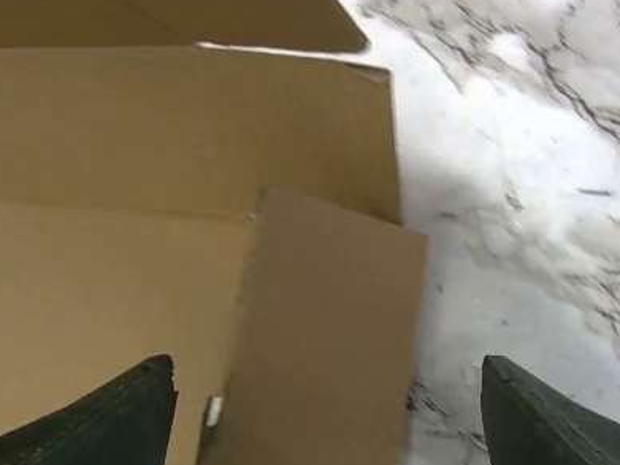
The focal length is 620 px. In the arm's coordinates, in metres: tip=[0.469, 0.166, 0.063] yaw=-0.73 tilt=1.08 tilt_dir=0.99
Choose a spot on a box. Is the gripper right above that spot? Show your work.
Box: at (56, 215)
Spot straight below the gripper: (332, 373)
Offset right in the picture ~ -0.118 m
Offset up in the picture ~ 0.065 m
Picture right, in the arm's axes = (cos(yaw), sin(yaw)) = (cos(-0.73), sin(-0.73)) = (0.745, -0.667)
Picture up, in the arm's axes = (-sin(yaw), cos(yaw)) = (0.667, 0.745)
Move = offset right * picture right + offset up * picture up = -0.118 * (0.745, -0.667) + 0.065 * (0.667, 0.745) = (-0.045, 0.127) m
Target = tip + move = (0.469, 0.166) + (-0.045, 0.127) = (0.424, 0.293) m
Distance to move = sqrt((-0.045)**2 + 0.127**2) = 0.135 m
Lined up (within 0.02 m)? 0.135 >= 0.02, so no
